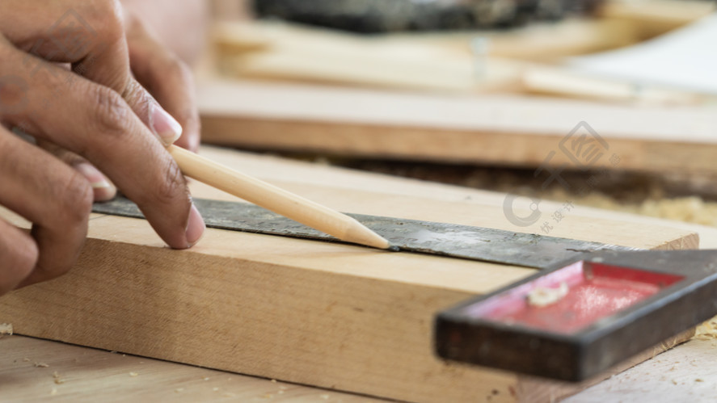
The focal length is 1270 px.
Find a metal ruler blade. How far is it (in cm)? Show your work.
Position in the image: (395, 233)
Endpoints: (97, 204), (622, 245)
Size in the image = √((622 − 97)² + (245 − 204)²) = 527 px
Physical size ≈ 18.6 cm
Distance from the camera = focal length × physical size / size in the image = 1270 × 18.6 / 527 = 44.8 cm
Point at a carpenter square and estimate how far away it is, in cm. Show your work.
Position in the image: (511, 321)
Endpoints: (94, 207), (710, 316)
Size in the image = √((710 − 94)² + (316 − 207)²) = 626 px
Physical size ≈ 19.1 cm
Distance from the camera = focal length × physical size / size in the image = 1270 × 19.1 / 626 = 38.7 cm
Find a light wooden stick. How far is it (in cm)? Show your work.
Position in the image: (275, 199)
Endpoints: (167, 148), (390, 246)
Size in the image = √((390 − 167)² + (246 − 148)²) = 244 px
Physical size ≈ 8.4 cm
Distance from the camera = focal length × physical size / size in the image = 1270 × 8.4 / 244 = 43.7 cm
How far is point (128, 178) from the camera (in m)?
0.43
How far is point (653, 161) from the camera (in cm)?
60.5
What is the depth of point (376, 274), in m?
0.42
